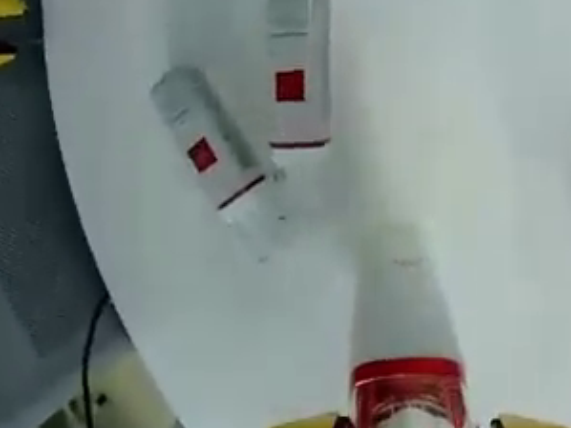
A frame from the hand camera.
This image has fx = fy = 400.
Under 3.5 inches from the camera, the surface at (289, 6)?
No
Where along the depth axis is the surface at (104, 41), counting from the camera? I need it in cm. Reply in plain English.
The distance from the camera to the surface at (104, 41) is 25 centimeters.
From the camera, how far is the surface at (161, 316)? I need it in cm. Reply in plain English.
Looking through the camera, the surface at (161, 316) is about 32 centimeters away.
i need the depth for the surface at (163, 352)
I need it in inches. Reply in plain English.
Looking through the camera, the surface at (163, 352) is about 13 inches away.
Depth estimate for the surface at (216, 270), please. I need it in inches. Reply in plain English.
Looking through the camera, the surface at (216, 270) is about 11 inches away.
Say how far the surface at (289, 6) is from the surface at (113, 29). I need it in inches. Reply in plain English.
The 3D distance between the surface at (289, 6) and the surface at (113, 29) comes to 6 inches.
